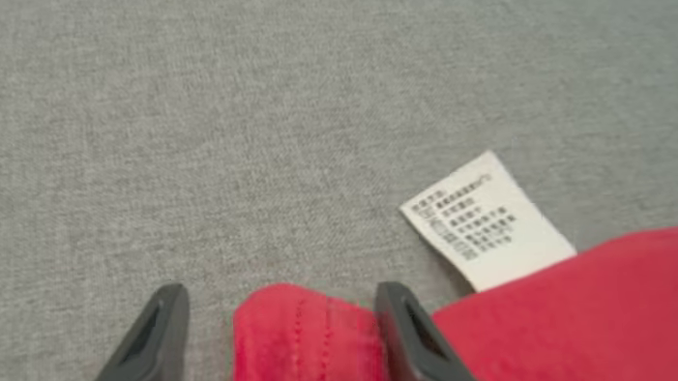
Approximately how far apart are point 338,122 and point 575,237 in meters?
0.069

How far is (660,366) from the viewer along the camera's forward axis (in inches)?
3.95

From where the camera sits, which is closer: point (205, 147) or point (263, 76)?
point (205, 147)

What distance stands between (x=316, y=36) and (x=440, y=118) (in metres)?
0.050

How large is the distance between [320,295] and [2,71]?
114 mm

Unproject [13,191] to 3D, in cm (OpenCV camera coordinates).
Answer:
(-7.7, 0.0, 10.6)

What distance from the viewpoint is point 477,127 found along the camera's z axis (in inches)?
5.70

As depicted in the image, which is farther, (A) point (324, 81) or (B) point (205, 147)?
(A) point (324, 81)

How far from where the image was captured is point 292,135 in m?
0.131

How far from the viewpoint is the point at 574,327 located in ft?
0.336

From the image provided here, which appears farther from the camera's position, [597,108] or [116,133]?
[597,108]

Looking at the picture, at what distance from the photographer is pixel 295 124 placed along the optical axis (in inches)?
5.28

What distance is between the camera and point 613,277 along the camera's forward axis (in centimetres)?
11.2

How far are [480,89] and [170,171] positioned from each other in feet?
0.319

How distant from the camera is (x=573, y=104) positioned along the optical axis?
0.521 ft

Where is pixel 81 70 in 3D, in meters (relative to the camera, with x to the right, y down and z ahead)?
(-0.075, -0.035, 0.136)

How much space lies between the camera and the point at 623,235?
0.417ft
